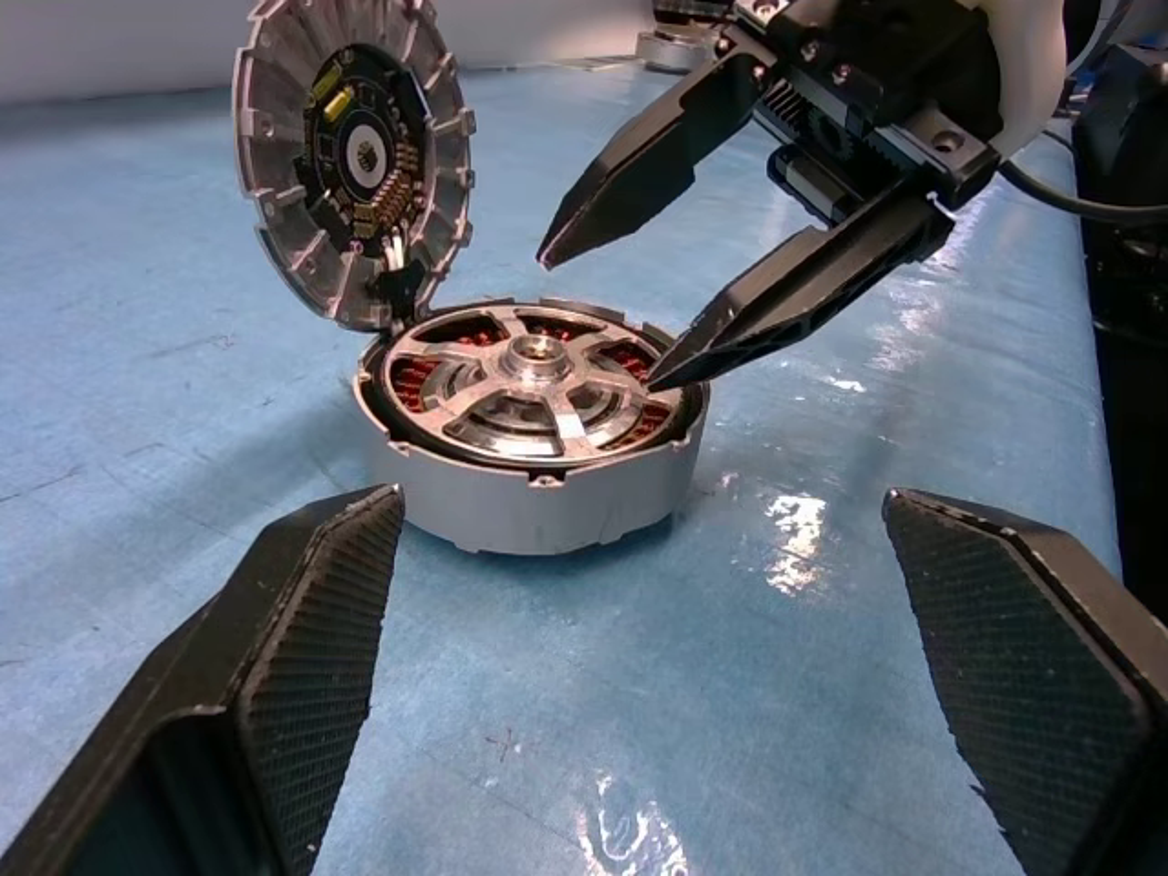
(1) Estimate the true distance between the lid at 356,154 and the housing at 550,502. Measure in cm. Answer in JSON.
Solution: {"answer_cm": 11}
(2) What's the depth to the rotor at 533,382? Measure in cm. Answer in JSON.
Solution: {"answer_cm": 19}
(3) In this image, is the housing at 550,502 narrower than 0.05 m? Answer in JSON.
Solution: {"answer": false}
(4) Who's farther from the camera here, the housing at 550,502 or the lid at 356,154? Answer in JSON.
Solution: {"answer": "lid"}
